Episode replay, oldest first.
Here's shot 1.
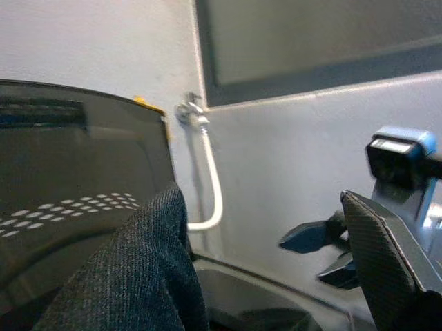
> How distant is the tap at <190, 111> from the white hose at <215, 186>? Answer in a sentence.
The white hose at <215, 186> and the tap at <190, 111> are 211 mm apart.
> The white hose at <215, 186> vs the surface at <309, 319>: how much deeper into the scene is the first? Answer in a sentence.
The depth offset of the white hose at <215, 186> relative to the surface at <309, 319> is 324 mm.
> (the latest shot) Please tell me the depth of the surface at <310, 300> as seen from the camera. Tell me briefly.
The surface at <310, 300> sits 383 mm from the camera.
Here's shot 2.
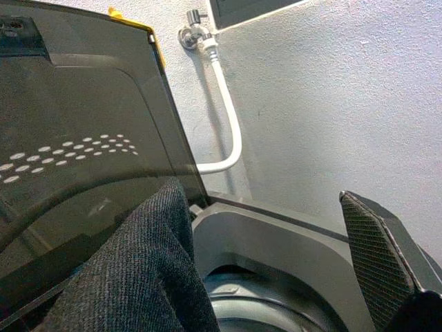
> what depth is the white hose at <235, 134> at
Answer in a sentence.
The camera is separated from the white hose at <235, 134> by 574 mm.
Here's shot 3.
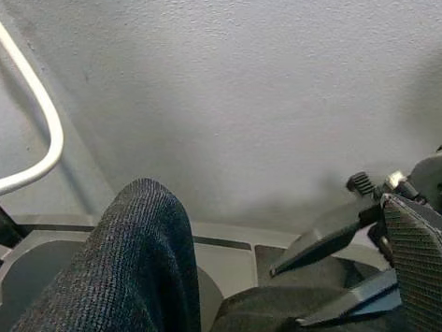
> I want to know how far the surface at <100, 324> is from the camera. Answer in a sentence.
Looking through the camera, the surface at <100, 324> is about 66 mm away.
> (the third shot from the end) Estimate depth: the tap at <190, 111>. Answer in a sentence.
The tap at <190, 111> appears at a camera distance of 733 mm.
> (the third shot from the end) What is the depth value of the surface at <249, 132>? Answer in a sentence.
Relative to the camera, the surface at <249, 132> sits at a depth of 769 mm.
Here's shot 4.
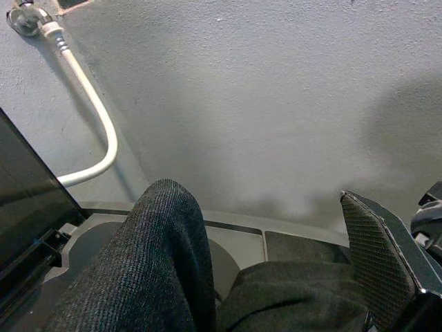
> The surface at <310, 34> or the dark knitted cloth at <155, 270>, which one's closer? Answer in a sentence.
Between the dark knitted cloth at <155, 270> and the surface at <310, 34>, the lens is nearest to the dark knitted cloth at <155, 270>.
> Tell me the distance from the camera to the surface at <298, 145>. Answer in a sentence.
The camera is separated from the surface at <298, 145> by 599 mm.
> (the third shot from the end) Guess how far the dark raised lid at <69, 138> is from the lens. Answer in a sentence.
The dark raised lid at <69, 138> lies at roughly 303 mm from the camera.
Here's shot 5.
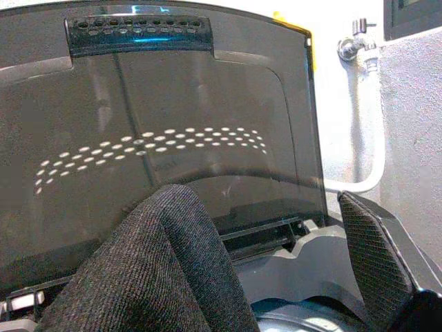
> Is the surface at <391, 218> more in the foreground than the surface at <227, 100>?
yes
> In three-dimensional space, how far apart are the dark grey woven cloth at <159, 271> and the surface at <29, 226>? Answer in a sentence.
distance from the dark grey woven cloth at <159, 271> to the surface at <29, 226> is roughly 294 mm
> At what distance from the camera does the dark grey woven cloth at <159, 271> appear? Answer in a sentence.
The camera's distance to the dark grey woven cloth at <159, 271> comes out to 69 mm.
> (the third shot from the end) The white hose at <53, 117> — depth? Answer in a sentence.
The image puts the white hose at <53, 117> at a depth of 531 mm.
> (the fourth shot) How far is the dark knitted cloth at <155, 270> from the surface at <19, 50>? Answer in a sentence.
The Euclidean distance from the dark knitted cloth at <155, 270> to the surface at <19, 50> measures 625 mm.
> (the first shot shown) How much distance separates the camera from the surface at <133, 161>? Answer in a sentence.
Seen from the camera, the surface at <133, 161> lies at a depth of 419 mm.
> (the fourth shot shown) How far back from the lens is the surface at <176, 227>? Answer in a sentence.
The z-distance from the camera to the surface at <176, 227> is 85 mm.
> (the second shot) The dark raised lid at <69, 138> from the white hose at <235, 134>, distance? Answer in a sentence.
The dark raised lid at <69, 138> and the white hose at <235, 134> sit about 333 mm from each other.
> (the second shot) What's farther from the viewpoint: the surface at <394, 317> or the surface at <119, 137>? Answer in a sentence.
Of the surface at <394, 317> and the surface at <119, 137>, the camera is farther from the surface at <119, 137>.
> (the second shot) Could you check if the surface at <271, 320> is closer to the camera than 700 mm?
yes
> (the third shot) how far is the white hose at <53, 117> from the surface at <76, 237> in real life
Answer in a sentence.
The vector from the surface at <76, 237> to the white hose at <53, 117> has a length of 211 mm.
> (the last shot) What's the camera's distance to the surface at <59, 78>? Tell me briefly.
The scene depth at the surface at <59, 78> is 281 mm.
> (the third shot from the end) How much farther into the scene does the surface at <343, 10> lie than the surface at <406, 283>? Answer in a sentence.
Along the viewing axis, the surface at <343, 10> lies beyond the surface at <406, 283> by 415 mm.
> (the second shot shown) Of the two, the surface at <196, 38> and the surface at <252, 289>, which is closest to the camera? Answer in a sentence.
Checking the surface at <196, 38> against the surface at <252, 289>, the one with less depth is the surface at <252, 289>.
